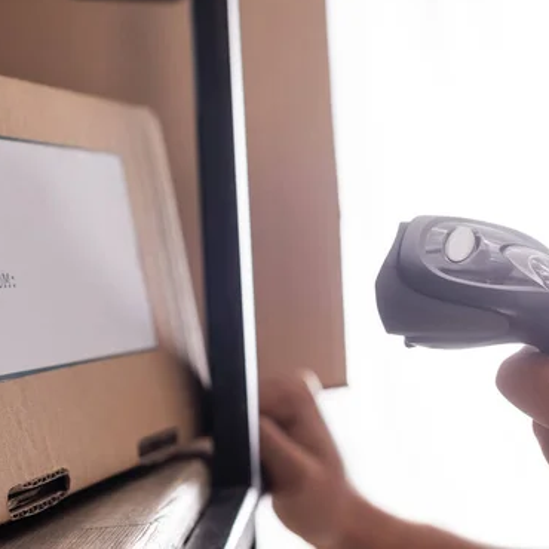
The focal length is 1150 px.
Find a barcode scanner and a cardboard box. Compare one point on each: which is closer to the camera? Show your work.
Barcode scanner: at (491, 297), depth ≈ 46.6 cm
Cardboard box: at (83, 395), depth ≈ 54.8 cm
Compare the depths: 46.6 < 54.8
Closer to the camera: barcode scanner
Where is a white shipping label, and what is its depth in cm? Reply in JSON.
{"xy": [45, 252], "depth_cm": 54.1}
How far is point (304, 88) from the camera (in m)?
0.71
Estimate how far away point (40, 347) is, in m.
0.53
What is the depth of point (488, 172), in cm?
66.8
